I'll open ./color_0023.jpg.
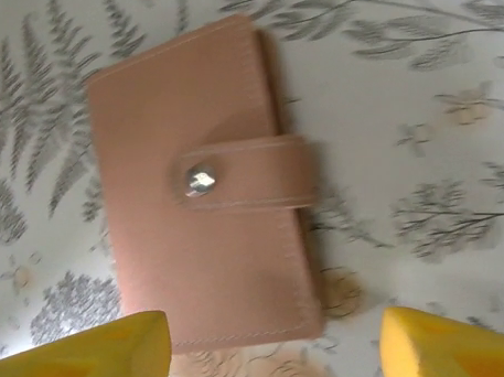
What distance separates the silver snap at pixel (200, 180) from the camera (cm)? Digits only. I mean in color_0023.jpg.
13.5
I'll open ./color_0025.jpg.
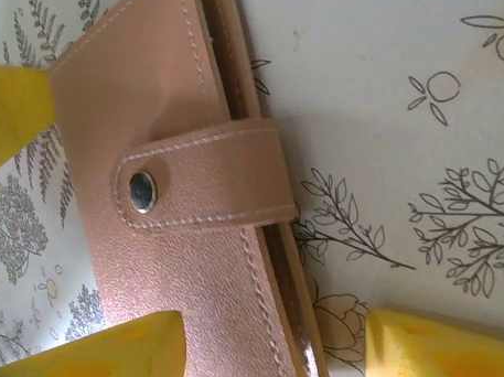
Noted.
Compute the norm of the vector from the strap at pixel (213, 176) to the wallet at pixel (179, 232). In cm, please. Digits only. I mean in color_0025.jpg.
2.1
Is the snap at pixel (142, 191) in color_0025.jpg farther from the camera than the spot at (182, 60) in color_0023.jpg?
no
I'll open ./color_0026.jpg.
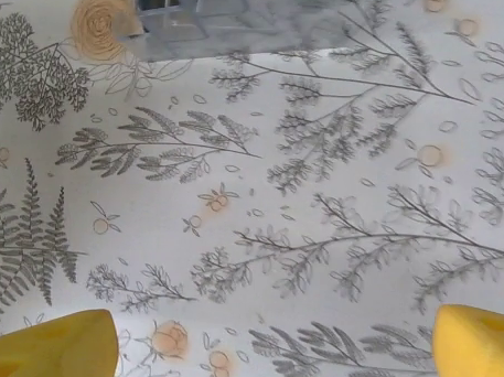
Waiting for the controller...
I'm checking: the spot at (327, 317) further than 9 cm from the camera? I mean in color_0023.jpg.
yes
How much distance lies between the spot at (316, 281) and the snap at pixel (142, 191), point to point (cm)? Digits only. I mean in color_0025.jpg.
4.6
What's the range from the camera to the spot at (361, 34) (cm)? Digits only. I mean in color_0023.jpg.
13.5
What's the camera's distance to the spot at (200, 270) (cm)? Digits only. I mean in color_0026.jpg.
20.5
